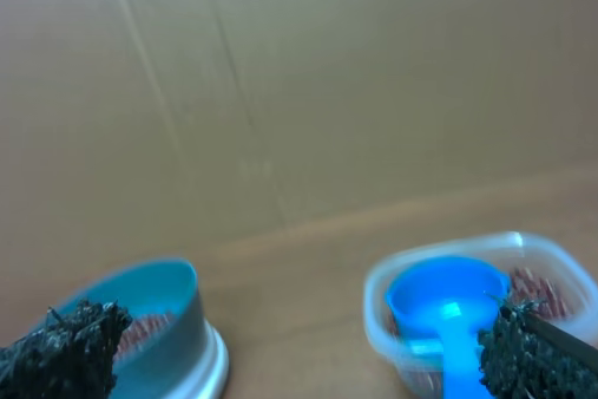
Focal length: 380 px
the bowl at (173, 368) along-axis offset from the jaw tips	14.9 cm
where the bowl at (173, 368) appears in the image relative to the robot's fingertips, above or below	below
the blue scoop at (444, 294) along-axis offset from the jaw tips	19.1 cm
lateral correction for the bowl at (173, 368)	left
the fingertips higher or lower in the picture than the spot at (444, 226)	lower
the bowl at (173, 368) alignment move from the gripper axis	11.1 cm left; 19.7 cm down
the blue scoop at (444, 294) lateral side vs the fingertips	right
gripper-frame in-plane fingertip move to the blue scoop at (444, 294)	11.7 cm right; 15.4 cm down
